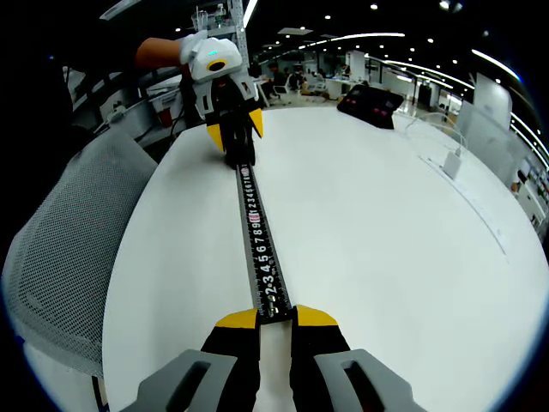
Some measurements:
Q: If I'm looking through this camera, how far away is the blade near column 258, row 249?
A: 15.8 cm
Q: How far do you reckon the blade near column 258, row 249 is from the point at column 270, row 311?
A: 5.8 cm
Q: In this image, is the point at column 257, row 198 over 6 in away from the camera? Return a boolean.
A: true
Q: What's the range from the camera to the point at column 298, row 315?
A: 8.9 cm
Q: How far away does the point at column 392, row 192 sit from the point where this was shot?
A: 21.5 cm
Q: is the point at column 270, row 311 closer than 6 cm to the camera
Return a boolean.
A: false
